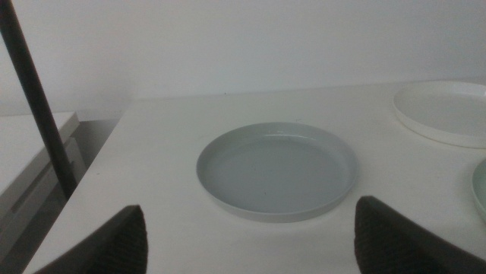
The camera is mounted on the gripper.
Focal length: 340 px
### So how far away from us is the dark pole in this picture (metres)?
0.36

### To aim at the dark pole, where should the TCP go, across and up or down (metres)? Positive means right and up.
(-0.25, 0.03)

